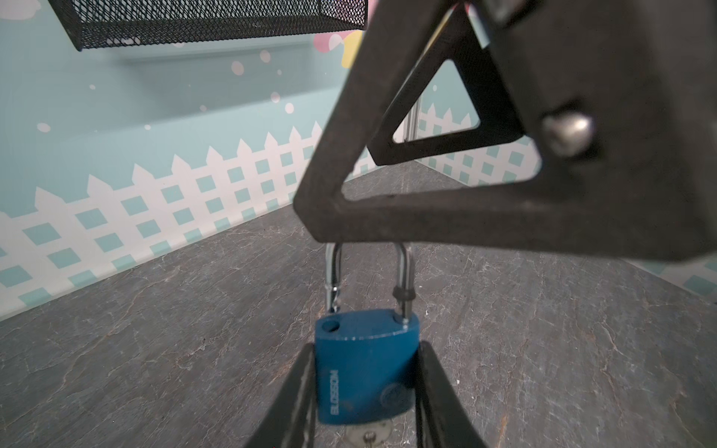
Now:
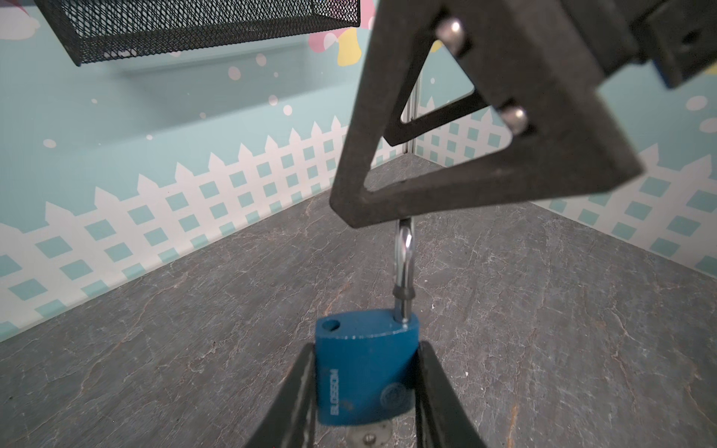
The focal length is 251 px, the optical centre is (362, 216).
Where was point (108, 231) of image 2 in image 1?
[100, 220]
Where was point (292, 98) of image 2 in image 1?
[294, 96]
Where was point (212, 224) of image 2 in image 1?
[207, 218]
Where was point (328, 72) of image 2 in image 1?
[332, 73]
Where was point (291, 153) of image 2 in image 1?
[291, 151]
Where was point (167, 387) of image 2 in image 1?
[153, 383]
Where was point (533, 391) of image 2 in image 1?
[523, 401]
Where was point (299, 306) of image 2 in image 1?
[292, 306]
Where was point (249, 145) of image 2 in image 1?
[249, 141]
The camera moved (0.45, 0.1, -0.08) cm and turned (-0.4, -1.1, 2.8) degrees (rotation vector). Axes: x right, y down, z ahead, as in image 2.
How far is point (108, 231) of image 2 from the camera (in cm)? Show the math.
Match in image 1: (100, 220)
Lens distortion: small
Corrected for the turn = (100, 220) rotated by (0.4, 1.1, -2.8) degrees = (110, 231)
Parallax in x = 110 - 108 = 2 px, too small to triangulate
Estimated depth ≈ 45.1 cm
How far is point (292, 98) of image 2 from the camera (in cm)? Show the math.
Match in image 1: (294, 96)
Lens distortion: small, but non-square pixels can throw off triangulation
Estimated depth ≈ 56.7 cm
